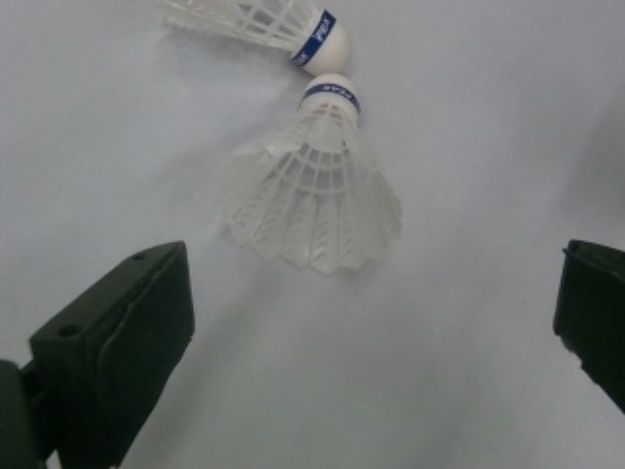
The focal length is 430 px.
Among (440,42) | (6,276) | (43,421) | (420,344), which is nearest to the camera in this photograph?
(43,421)

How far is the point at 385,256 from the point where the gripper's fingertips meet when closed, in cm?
7.1

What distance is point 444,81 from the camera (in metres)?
0.225

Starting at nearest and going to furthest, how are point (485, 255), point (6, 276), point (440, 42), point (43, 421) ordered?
point (43, 421) → point (6, 276) → point (485, 255) → point (440, 42)

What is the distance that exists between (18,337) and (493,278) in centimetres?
18.5

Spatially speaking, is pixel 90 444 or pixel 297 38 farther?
pixel 297 38

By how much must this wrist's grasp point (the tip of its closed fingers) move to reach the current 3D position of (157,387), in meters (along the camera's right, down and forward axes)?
(-0.044, 0.022, -0.032)

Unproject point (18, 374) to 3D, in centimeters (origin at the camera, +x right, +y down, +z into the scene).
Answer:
(-4.4, 2.1, 6.6)

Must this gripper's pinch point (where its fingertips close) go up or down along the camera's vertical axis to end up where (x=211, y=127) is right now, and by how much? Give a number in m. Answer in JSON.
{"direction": "up", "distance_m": 0.052}

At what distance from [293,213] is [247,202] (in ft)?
0.064

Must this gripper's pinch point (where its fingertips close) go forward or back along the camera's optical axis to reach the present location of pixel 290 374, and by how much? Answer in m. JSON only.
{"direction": "forward", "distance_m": 0.042}

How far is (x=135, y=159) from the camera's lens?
16.6cm

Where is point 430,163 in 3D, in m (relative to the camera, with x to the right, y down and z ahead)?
(0.058, -0.035, 0.205)

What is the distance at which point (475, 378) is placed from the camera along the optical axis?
6.85 inches

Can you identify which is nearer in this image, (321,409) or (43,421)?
(43,421)

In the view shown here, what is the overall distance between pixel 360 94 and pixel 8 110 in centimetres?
14.5

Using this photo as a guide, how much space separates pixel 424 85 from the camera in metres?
0.221

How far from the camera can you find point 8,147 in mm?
155

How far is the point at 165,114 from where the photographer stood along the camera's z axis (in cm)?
17.6

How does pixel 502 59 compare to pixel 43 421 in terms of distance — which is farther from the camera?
pixel 502 59

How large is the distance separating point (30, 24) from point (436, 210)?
0.613 ft

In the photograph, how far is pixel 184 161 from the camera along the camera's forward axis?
0.171 meters

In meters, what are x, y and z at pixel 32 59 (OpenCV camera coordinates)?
(-0.109, -0.068, 0.168)

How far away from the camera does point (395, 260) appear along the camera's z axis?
182mm

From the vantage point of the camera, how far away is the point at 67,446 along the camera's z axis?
6.7 cm

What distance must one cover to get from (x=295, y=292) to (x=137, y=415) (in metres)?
0.094

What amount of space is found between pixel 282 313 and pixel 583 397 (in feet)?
0.467
